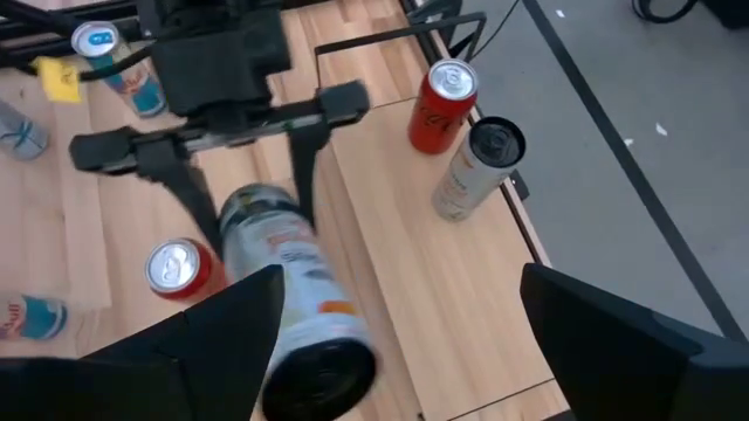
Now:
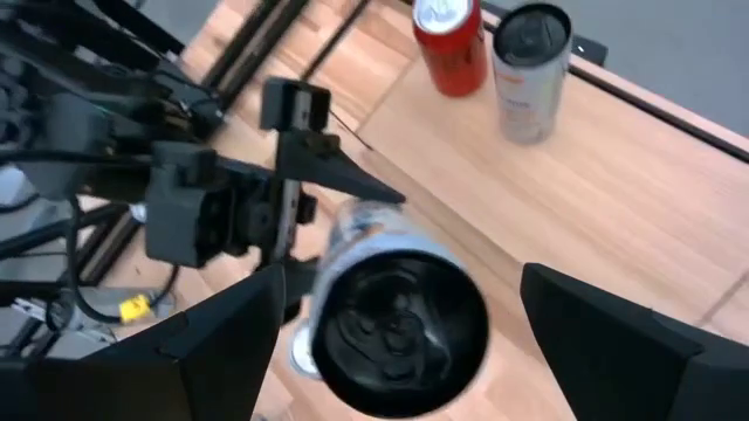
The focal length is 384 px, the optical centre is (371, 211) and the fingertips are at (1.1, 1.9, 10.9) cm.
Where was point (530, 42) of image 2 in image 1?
[494, 145]
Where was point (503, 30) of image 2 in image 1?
[483, 125]
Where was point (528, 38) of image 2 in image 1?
[494, 141]
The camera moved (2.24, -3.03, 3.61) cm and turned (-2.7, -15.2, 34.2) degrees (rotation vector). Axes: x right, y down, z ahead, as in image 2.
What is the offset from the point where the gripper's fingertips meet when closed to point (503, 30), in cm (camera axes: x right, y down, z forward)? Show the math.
Same point in image 1: (483, 125)
Lens distortion: small, but the point shifts too little to triangulate reliably
Depth by eye ~ 29.1 cm
Right of the camera ~ 10.1 cm
Down from the camera ~ -13.9 cm
Offset = (right, down, depth) - fingertips = (10.1, -13.9, 29.1) - (1.1, 1.9, 10.9) = (9.0, -15.8, 18.2) cm
If I closed now, would that point be between the fingertips? no
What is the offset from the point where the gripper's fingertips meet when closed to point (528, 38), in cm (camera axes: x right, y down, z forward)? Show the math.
Same point in image 1: (494, 141)
Lens distortion: small, but the point shifts too little to triangulate reliably
Depth by eye ~ 28.2 cm
Right of the camera ~ 11.6 cm
Down from the camera ~ -12.9 cm
Offset = (right, down, depth) - fingertips = (11.6, -12.9, 28.2) - (1.1, 1.9, 10.9) = (10.5, -14.8, 17.3) cm
If I closed now, would that point be between the fingertips? no
